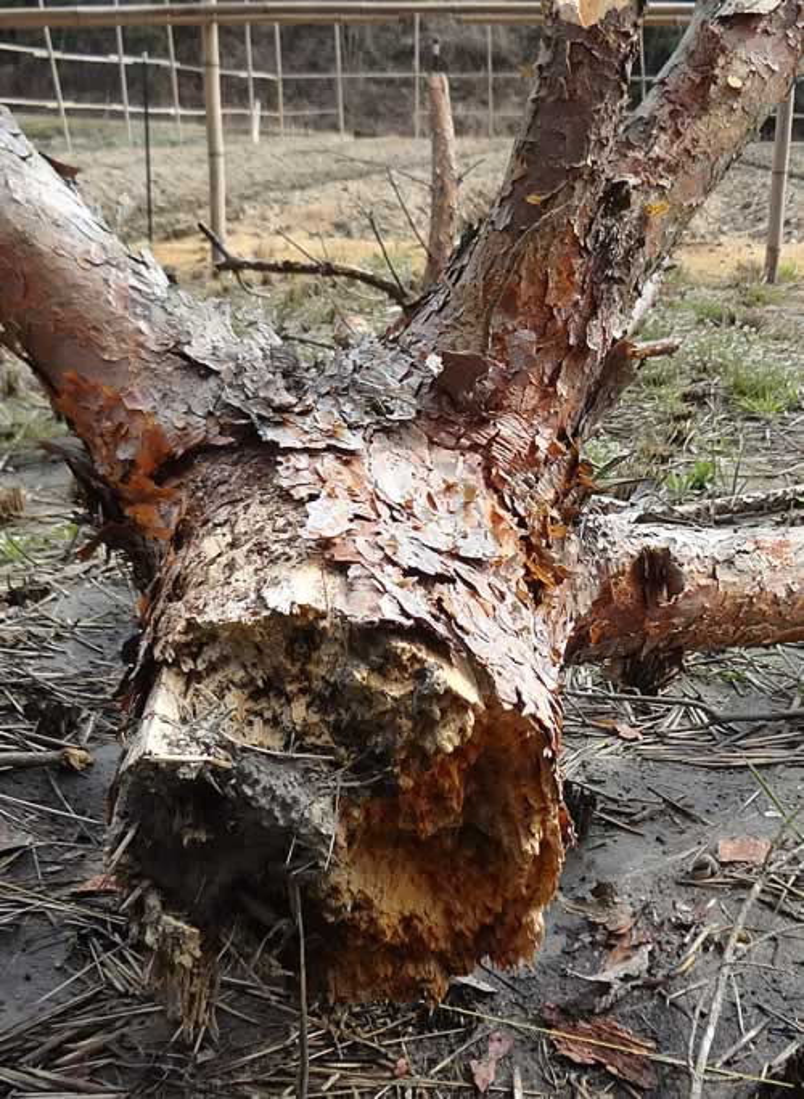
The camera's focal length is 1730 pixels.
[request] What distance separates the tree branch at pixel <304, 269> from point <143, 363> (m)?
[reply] 0.90 m
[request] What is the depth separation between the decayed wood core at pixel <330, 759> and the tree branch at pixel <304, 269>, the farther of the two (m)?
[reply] 1.10 m
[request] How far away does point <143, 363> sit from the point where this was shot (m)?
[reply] 1.35 m
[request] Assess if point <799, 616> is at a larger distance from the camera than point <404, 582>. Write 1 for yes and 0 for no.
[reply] 1
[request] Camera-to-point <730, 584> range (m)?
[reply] 1.44 m
